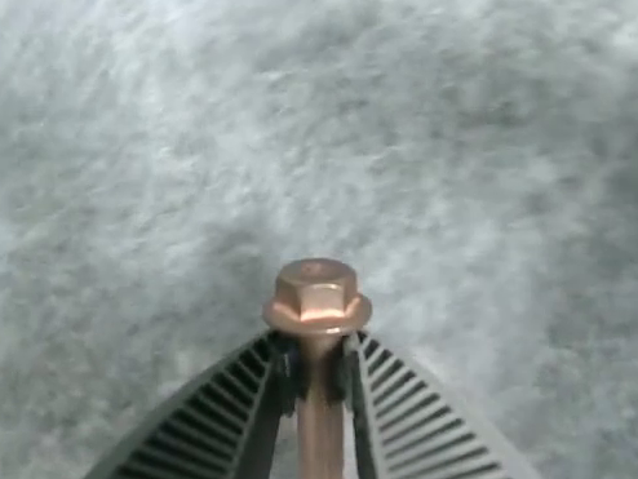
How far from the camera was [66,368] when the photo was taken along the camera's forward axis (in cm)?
15.8

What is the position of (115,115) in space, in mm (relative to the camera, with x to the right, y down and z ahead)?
(-59, -36, 171)

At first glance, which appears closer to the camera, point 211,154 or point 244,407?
point 244,407

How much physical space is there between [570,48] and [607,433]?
0.097m

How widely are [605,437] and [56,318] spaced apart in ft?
0.474

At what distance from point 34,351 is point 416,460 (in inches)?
4.68

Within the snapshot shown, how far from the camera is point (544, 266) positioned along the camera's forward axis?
0.477 feet

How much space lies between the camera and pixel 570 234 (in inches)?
5.75

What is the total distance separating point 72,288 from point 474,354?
0.360ft

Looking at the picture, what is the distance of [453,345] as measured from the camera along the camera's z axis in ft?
0.477

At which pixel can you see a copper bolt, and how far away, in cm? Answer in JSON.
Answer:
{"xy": [318, 316], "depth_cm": 11.2}

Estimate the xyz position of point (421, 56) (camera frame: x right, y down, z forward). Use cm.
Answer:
(2.8, -5.0, 16.0)

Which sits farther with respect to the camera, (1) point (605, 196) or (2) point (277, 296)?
(1) point (605, 196)

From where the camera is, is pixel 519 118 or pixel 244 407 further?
pixel 519 118

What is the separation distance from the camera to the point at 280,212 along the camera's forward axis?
158 mm

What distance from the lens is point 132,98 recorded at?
0.171 meters

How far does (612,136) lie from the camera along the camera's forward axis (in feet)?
0.488

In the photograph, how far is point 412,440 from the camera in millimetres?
89
